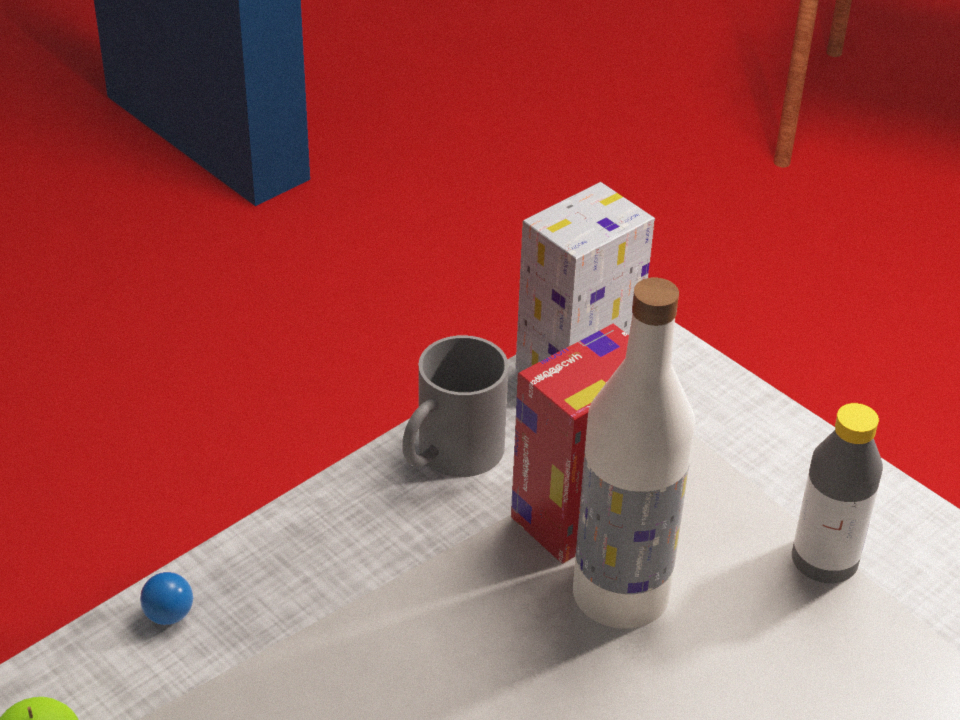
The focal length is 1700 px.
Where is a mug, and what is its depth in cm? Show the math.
Location: (459, 418)
Edges: (447, 474), (476, 337)
Size in the image = sqrt((476 - 447)^2 + (474 - 337)^2) = 140 px
Actual size ≈ 11.7 cm
Distance from the camera = focal length * actual size / size in the image = 1700 * 11.7 / 140 = 142.1 cm
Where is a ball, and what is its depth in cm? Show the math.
Location: (166, 598)
Edges: (140, 598), (192, 598)
Size in the image = 192 - 140 = 52 px
Actual size ≈ 3.8 cm
Distance from the camera = focal length * actual size / size in the image = 1700 * 3.8 / 52 = 124.2 cm
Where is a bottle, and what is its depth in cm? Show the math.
Location: (839, 498)
Edges: (806, 485), (874, 501)
Size in the image = sqrt((874 - 806)^2 + (501 - 485)^2) = 70 px
Actual size ≈ 5.2 cm
Distance from the camera = focal length * actual size / size in the image = 1700 * 5.2 / 70 = 126.3 cm
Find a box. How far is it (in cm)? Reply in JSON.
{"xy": [579, 271], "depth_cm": 139.0}
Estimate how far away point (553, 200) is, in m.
2.740
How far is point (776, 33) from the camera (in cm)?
314.8
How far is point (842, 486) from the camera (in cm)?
126.7
